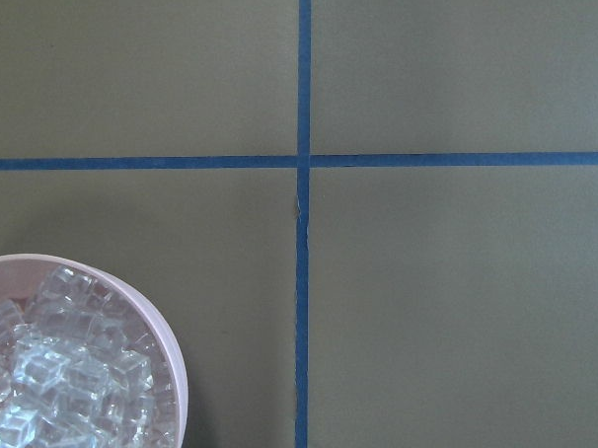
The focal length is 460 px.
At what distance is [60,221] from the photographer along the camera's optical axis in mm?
385

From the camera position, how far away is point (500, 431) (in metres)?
0.351

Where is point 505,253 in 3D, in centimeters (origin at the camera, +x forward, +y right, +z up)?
(35.7, 16.1, -2.3)

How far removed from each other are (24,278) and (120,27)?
0.223m

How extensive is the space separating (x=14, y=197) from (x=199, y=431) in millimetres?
253

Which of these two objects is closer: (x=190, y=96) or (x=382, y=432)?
(x=382, y=432)

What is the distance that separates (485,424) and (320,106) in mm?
282

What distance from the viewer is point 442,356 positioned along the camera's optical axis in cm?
35.7

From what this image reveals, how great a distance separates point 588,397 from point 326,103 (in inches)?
12.03

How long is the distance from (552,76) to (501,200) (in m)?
0.106

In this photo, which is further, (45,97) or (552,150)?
(45,97)

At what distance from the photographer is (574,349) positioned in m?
0.350

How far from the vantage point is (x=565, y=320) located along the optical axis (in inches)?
13.85

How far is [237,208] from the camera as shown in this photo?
0.374 metres

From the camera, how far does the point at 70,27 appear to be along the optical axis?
39.3 cm

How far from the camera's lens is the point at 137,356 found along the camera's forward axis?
315 mm

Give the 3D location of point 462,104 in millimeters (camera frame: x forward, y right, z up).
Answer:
(365, 130, 95)

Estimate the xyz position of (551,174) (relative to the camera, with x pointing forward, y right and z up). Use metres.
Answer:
(0.357, 0.196, 0.039)

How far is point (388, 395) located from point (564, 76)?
286 mm

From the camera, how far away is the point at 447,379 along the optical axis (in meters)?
0.356
